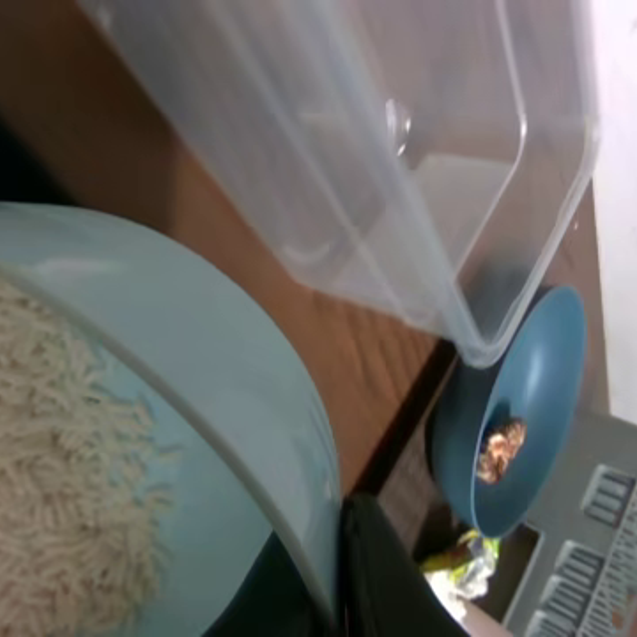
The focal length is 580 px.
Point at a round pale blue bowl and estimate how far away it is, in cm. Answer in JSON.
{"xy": [528, 388], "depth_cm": 50.6}
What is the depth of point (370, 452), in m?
0.364
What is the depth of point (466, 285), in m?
0.249
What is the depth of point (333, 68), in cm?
12.5
